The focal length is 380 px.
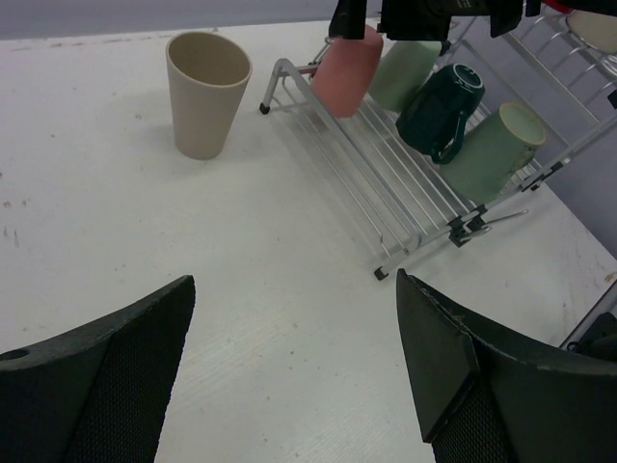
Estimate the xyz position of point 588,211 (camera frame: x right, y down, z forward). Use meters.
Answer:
(0.532, -0.044, 0.721)

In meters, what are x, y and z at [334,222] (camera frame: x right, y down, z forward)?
(0.026, -0.016, 0.498)

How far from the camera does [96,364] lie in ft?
0.278

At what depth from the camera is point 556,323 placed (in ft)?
1.783

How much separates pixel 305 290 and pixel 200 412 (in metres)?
0.164

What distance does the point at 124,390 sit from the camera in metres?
0.097

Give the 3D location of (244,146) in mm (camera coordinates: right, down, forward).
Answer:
(-95, -120, 511)

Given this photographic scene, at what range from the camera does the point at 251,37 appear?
2.093ft

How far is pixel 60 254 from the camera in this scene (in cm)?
36.4

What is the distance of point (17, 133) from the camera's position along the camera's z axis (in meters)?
0.411

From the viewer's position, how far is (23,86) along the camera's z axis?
1.454 ft

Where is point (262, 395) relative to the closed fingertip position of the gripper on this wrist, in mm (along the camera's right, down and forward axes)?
(-42, 132, 214)

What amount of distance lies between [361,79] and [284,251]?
0.799 feet

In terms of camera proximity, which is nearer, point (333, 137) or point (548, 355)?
point (548, 355)

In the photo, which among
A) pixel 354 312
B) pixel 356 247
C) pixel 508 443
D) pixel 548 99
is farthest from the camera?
pixel 548 99

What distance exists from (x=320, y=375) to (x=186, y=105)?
316 mm

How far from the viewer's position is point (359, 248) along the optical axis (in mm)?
490

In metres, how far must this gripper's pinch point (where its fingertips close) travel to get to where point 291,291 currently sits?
0.282

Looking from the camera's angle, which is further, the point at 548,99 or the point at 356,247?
the point at 548,99

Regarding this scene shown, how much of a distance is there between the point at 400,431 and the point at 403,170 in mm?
372

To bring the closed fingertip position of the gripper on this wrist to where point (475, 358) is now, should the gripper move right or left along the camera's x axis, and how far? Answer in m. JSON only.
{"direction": "right", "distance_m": 0.040}

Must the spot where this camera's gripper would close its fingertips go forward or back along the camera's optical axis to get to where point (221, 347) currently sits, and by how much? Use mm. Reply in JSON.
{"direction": "forward", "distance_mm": 223}

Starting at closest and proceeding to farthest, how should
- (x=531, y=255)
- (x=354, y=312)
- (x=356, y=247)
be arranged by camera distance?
(x=354, y=312), (x=356, y=247), (x=531, y=255)

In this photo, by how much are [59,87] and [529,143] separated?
0.589 m

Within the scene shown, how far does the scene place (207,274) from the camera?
40.4cm

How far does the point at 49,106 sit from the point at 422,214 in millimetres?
505

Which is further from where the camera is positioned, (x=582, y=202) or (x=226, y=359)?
(x=582, y=202)
